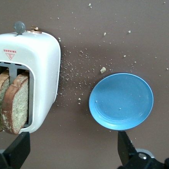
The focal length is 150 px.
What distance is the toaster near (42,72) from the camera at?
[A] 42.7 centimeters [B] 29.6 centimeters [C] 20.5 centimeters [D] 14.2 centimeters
[B]

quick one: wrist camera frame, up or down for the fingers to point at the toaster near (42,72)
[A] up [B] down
[A]

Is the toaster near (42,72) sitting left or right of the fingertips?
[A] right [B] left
[B]

